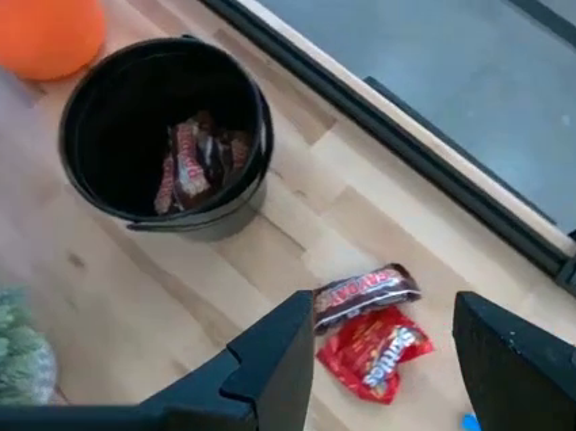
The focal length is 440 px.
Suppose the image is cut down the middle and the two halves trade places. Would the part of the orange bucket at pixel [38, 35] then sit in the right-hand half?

yes

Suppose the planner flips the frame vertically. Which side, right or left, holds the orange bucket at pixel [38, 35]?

left

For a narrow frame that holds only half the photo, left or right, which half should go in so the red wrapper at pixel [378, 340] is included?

right

